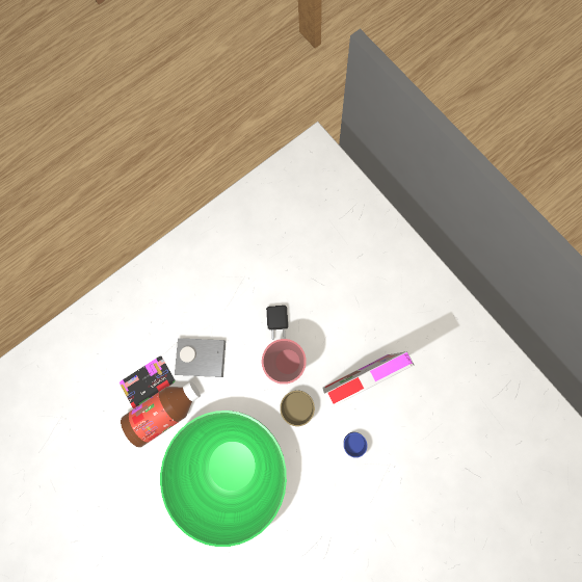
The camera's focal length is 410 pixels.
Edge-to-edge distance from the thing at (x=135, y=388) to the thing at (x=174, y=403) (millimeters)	14 millimetres
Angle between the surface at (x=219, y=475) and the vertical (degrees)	90 degrees
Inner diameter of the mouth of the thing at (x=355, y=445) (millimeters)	35 millimetres
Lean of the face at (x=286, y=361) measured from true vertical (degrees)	90 degrees
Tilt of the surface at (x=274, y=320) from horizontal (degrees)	0 degrees
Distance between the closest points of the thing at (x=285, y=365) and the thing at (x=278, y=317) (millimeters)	15 millimetres
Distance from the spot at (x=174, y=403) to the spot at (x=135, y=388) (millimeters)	106 millimetres
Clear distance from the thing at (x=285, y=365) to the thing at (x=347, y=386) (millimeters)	39 millimetres
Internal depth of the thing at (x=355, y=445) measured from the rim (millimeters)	21 millimetres
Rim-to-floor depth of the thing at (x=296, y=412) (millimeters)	27 millimetres
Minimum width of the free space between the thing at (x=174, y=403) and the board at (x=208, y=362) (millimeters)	13 millimetres
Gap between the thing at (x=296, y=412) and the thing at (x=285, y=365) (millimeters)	21 millimetres
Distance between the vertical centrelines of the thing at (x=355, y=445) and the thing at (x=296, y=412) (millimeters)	108 millimetres
